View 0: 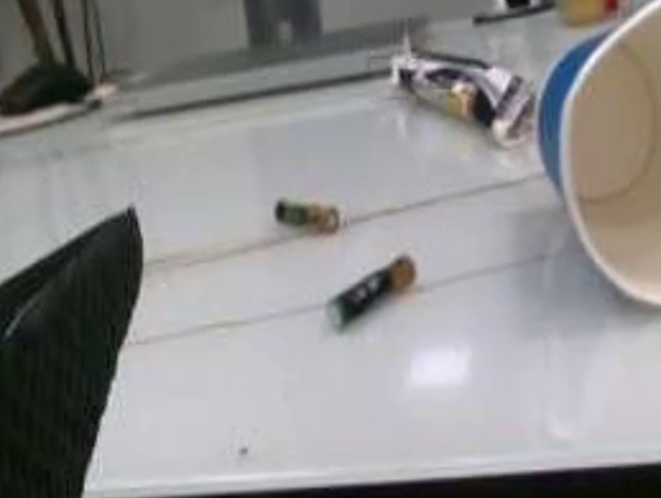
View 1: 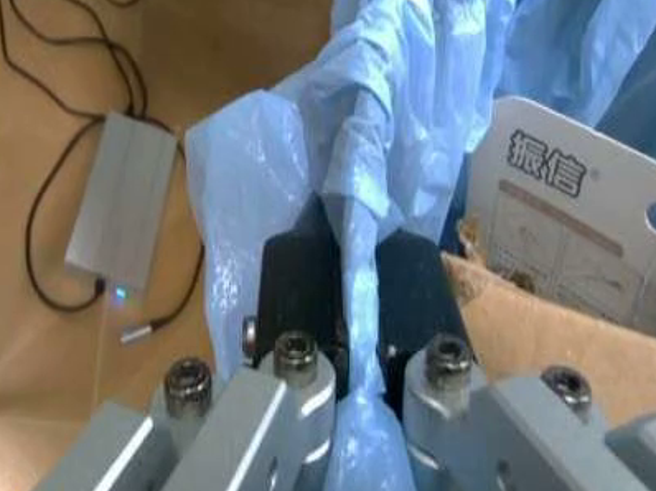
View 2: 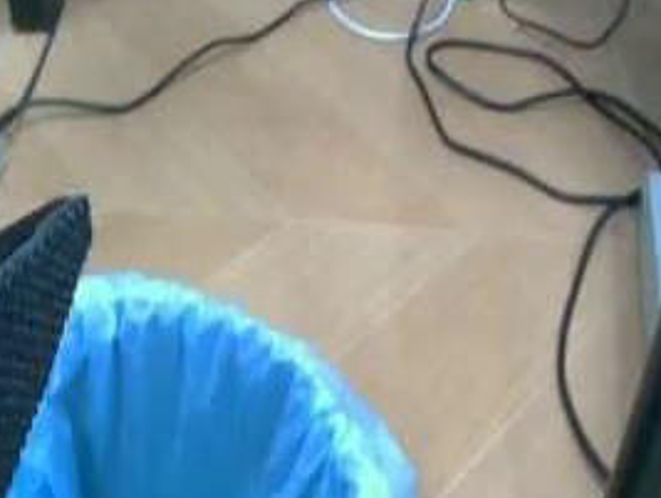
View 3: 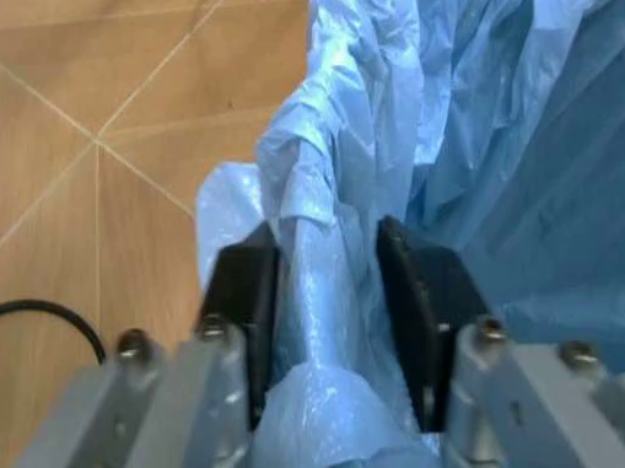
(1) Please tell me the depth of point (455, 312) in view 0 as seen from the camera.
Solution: 329 mm
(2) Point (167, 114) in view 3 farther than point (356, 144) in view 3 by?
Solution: 250 mm
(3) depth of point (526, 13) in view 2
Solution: 1063 mm
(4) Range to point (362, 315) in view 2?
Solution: 750 mm
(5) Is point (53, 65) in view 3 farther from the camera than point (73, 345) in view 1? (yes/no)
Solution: no
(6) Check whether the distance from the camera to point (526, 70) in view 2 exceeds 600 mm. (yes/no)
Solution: yes
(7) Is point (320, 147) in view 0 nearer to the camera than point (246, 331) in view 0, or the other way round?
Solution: point (246, 331) in view 0
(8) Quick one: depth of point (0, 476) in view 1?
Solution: 739 mm
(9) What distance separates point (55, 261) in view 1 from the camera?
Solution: 872 mm
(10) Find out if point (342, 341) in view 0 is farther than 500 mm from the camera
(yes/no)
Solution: no
